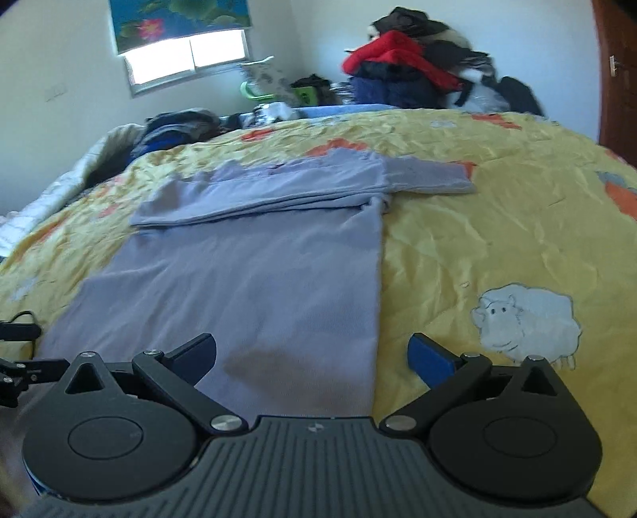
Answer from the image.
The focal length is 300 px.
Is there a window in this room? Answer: Yes, there is.
Which is farther out, the point at (335,68) or the red jacket at (401,60)? Answer: The point at (335,68), it's more distant.
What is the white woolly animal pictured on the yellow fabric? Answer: It is a cartoon sheep printed on the fabric.
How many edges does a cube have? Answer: A cube has twelve edges.
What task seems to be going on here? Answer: Folding a piece of clothing.
What depth does the camera see the point at (374,135) at? Answer: Roughly 0.50 meters.
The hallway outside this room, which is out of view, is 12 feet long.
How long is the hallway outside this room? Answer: The hallway is 12 feet long.
